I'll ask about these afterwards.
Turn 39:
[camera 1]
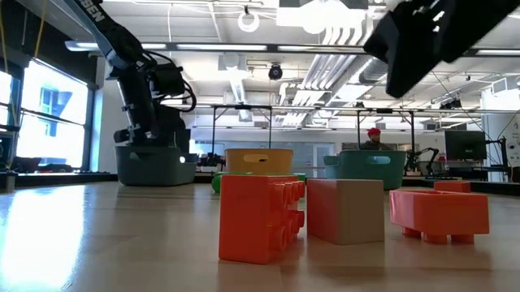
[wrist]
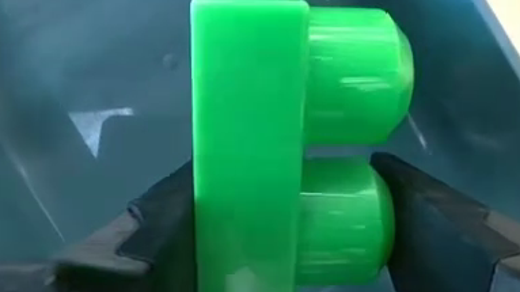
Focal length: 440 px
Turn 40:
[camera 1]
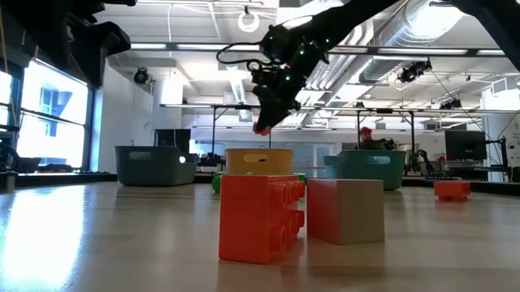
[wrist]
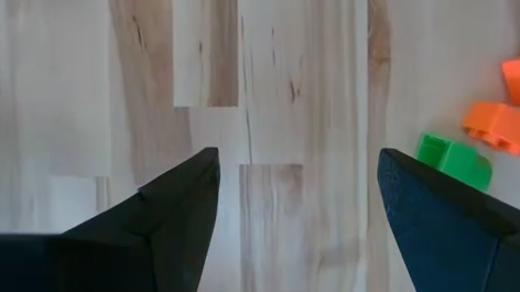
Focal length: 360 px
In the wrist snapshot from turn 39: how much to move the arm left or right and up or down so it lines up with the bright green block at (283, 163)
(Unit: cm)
left: 0.6 centimeters, up: 1.8 centimeters
